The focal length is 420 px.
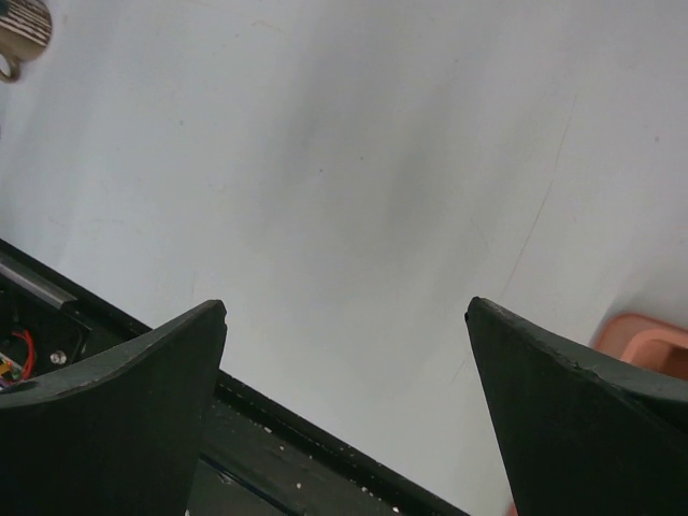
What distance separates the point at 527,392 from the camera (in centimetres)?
10.1

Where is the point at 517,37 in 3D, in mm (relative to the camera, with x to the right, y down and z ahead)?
(139, -185, 343)

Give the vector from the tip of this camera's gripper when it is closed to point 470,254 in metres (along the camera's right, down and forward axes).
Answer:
(0.104, -0.022, 0.206)

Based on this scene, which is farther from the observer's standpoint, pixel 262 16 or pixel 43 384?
pixel 262 16

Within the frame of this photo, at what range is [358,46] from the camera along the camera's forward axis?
368 mm

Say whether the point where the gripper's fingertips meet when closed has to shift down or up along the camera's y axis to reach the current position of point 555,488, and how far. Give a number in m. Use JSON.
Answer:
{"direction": "down", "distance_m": 0.031}

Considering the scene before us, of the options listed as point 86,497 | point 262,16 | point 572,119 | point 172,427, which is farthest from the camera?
point 262,16

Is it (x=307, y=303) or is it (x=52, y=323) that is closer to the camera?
(x=307, y=303)

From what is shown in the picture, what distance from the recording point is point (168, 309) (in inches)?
16.25

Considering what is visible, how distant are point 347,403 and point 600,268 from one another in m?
0.242

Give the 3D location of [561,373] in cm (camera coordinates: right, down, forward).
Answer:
(4.3, 2.3, 8.4)

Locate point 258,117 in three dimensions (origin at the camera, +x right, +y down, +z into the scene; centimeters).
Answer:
(-8.4, -13.2, 38.8)

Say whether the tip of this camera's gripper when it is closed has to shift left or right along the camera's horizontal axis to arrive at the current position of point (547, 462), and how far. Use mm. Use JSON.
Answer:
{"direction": "right", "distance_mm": 45}

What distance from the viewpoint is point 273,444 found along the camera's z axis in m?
0.393

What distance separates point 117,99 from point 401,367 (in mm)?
379

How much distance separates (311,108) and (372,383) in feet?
0.830

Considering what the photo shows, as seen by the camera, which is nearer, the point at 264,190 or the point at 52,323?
the point at 264,190

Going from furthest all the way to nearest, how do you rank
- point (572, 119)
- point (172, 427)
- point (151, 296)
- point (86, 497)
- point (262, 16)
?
point (151, 296), point (262, 16), point (572, 119), point (172, 427), point (86, 497)

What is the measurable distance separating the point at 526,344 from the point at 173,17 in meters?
0.447

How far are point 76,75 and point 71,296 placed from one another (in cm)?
22.6

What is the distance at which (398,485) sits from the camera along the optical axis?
0.377m

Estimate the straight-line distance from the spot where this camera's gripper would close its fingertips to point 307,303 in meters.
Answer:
0.239

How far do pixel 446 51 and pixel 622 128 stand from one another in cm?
15.5

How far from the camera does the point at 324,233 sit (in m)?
0.379

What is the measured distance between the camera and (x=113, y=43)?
1.359ft

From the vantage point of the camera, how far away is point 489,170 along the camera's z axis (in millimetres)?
350

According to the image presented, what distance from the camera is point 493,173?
1.147 ft
